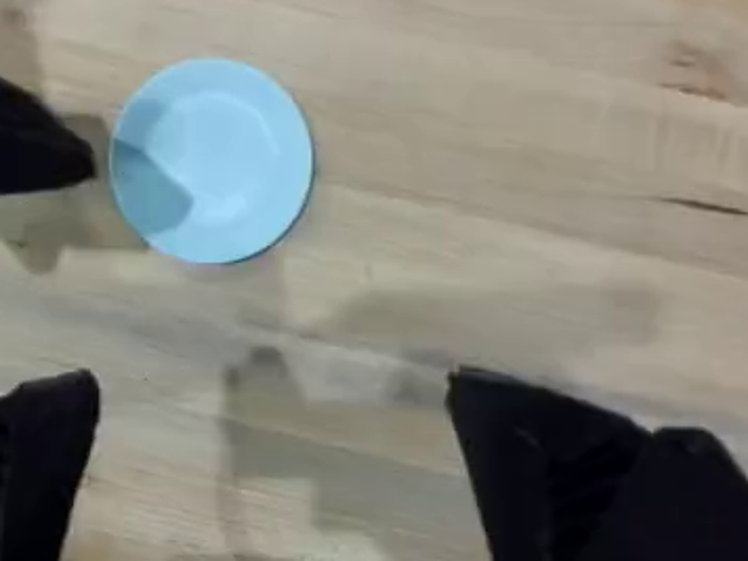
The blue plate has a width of 0.116 m.
